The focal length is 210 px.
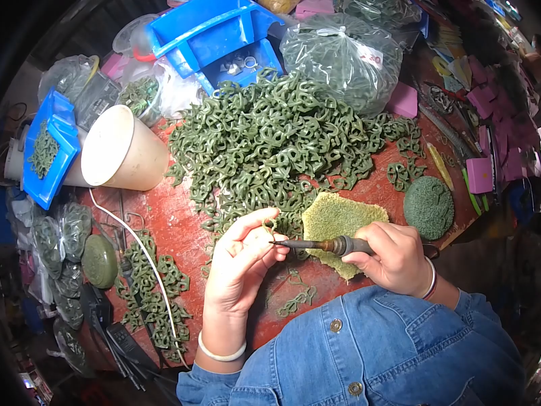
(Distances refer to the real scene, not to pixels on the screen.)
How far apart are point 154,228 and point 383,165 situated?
0.394m

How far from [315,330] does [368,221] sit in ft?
0.502

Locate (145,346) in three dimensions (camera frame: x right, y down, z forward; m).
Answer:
(-0.262, 0.284, 0.291)

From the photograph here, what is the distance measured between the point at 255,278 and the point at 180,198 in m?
0.176

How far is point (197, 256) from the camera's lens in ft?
0.999

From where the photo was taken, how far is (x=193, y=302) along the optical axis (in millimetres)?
296

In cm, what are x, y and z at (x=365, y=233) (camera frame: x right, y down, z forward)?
(10.4, 3.3, 20.9)

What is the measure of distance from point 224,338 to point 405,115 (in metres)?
0.460

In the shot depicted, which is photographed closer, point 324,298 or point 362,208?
point 362,208

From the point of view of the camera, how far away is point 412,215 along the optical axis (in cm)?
26.7

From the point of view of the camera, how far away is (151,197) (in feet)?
1.054

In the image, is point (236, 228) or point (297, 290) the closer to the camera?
point (236, 228)

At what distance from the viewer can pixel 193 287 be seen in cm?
29.8

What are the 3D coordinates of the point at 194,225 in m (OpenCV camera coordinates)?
(-0.120, 0.034, 0.310)

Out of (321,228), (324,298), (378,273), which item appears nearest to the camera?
(378,273)

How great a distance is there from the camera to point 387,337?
15.5cm

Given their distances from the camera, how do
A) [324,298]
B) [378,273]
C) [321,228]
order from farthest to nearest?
[324,298], [321,228], [378,273]

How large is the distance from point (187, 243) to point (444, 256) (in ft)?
4.414

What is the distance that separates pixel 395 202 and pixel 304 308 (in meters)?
0.218

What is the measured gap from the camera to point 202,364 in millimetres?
231

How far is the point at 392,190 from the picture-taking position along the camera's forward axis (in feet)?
0.958

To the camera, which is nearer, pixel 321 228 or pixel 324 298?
pixel 321 228

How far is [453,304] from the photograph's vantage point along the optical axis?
20.0 cm
